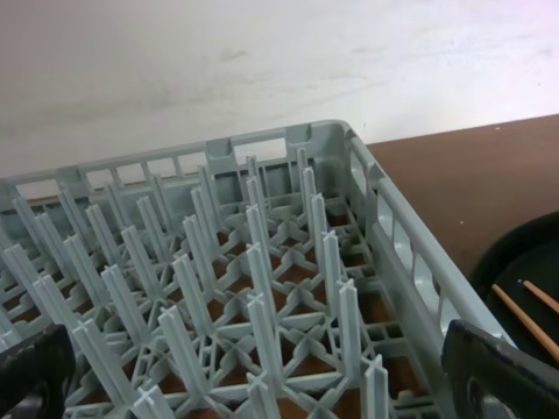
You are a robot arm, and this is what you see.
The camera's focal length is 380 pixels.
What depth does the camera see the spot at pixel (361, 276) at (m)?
0.335 m.
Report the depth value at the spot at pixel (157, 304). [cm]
34.0 cm.
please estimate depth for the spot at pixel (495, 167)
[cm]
50.3 cm.
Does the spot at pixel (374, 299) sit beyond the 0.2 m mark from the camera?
Yep.
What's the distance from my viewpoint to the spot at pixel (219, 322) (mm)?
310 mm.
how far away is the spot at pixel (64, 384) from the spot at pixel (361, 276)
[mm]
276 mm.
